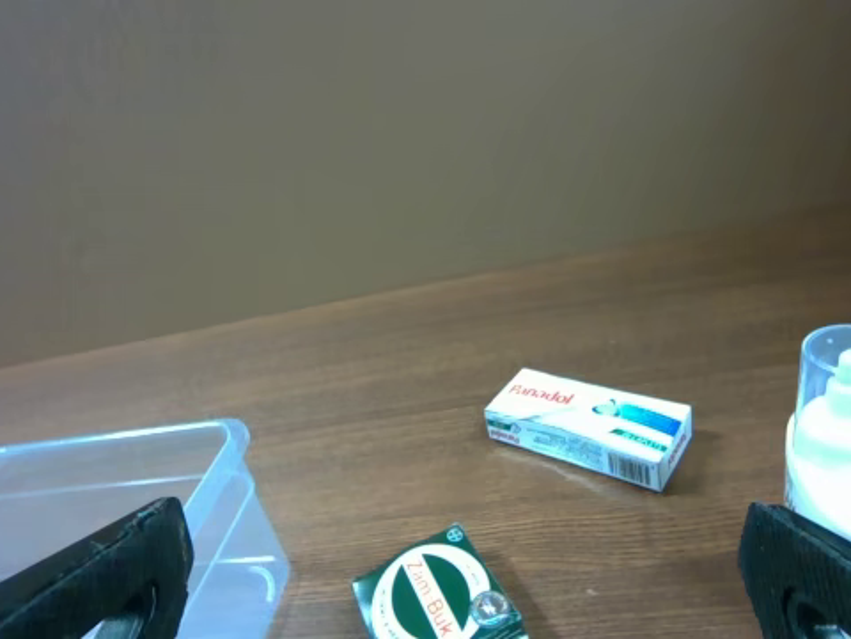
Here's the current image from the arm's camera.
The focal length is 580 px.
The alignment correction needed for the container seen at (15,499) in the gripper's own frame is 11.2 inches left and 6.9 inches down.
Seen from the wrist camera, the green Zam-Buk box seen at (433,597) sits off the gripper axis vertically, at 6.0 inches down.
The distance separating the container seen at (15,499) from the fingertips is 15.3 inches.
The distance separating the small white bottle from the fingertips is 5.6 inches.
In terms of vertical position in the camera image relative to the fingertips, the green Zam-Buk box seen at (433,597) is further down.
